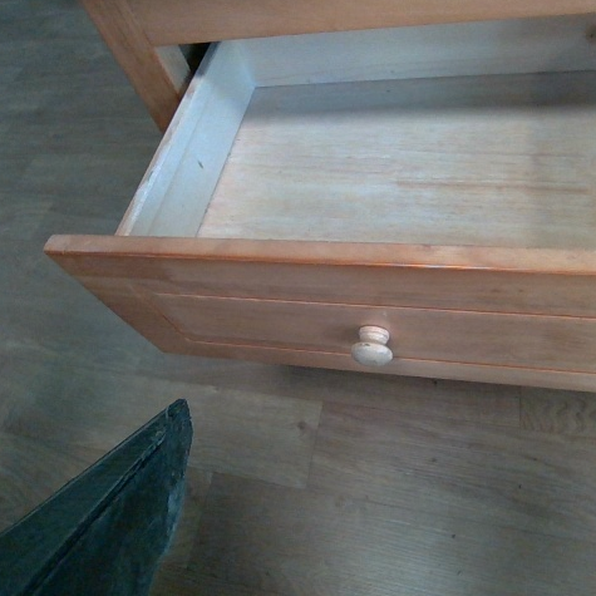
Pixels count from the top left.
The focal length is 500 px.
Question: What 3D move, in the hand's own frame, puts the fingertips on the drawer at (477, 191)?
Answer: 9cm to the right, 5cm down and 30cm forward

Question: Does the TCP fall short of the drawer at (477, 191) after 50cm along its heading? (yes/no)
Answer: no

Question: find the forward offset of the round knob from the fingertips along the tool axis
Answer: about 16cm

